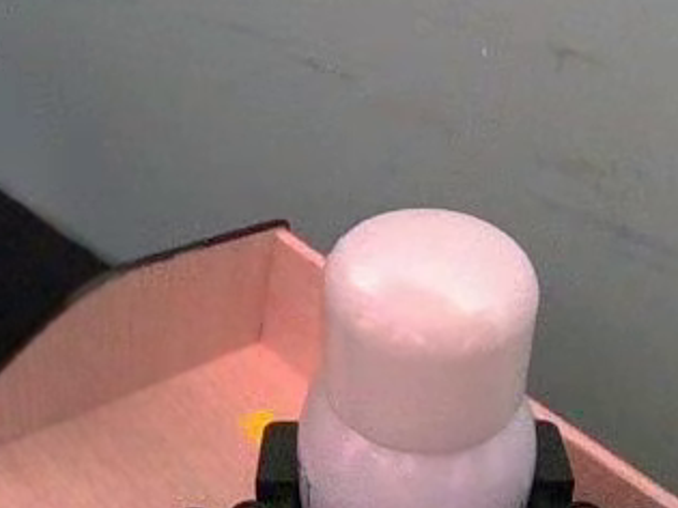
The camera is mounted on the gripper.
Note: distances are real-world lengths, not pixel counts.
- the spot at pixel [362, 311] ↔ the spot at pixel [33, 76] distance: 48.6 cm
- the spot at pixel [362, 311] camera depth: 12.5 cm
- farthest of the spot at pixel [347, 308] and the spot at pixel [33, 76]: the spot at pixel [33, 76]
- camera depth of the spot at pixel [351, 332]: 12.7 cm
